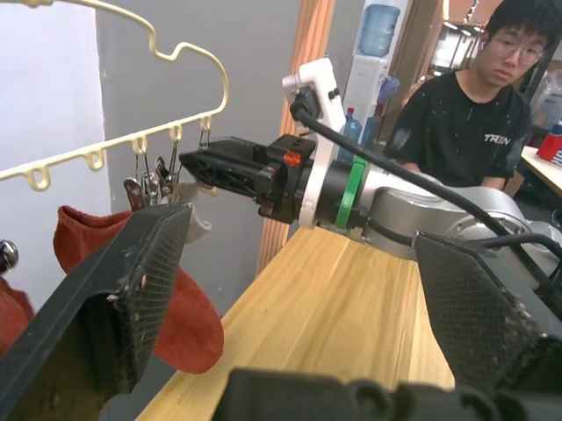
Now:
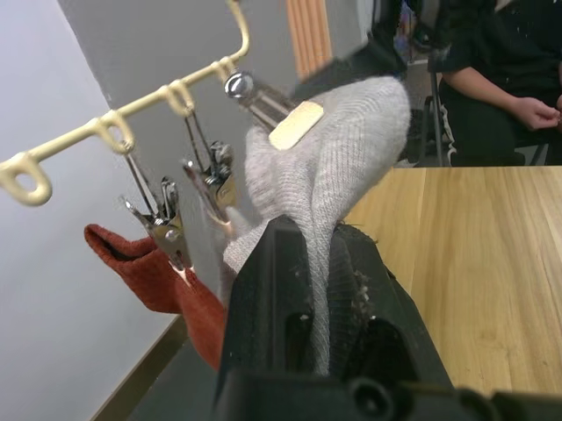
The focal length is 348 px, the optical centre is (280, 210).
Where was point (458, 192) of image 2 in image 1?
[366, 266]
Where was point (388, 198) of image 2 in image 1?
[313, 252]
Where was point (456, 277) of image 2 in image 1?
[340, 328]
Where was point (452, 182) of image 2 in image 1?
[364, 258]
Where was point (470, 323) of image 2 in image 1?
[337, 362]
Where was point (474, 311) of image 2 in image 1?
[343, 355]
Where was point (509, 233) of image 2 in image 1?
[388, 308]
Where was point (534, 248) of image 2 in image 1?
[399, 323]
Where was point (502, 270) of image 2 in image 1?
[373, 332]
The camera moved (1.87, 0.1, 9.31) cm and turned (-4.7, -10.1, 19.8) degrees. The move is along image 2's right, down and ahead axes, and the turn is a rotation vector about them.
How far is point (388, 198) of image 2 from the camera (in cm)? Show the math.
Same point in image 1: (313, 252)
Lens distortion: small
Without the rotation = (313, 252) rotated by (4.7, 10.1, -19.8) degrees = (383, 200)
Parallax in x = 383 - 388 = -5 px, too small to triangulate
Estimated depth ≈ 53.7 cm
